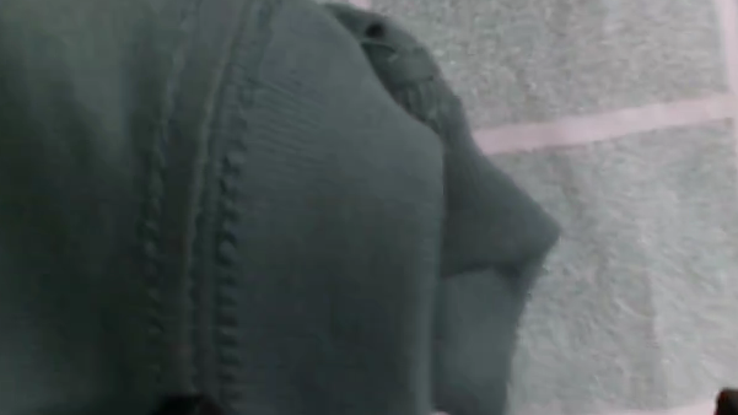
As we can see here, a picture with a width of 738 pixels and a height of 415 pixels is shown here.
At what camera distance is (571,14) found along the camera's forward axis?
157mm

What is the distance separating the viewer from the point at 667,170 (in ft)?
0.518

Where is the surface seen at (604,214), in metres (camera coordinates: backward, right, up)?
(-0.158, 0.034, -0.001)

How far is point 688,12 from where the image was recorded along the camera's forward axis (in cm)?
15.6

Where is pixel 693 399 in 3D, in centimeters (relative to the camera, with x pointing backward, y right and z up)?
(-16.0, 4.7, -2.8)

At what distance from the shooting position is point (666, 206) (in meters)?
0.158

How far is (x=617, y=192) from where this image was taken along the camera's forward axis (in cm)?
15.8

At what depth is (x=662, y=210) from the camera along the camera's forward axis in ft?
0.519

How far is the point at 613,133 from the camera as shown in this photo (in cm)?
15.8

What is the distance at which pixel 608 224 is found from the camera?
0.520ft

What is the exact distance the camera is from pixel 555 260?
6.28 inches
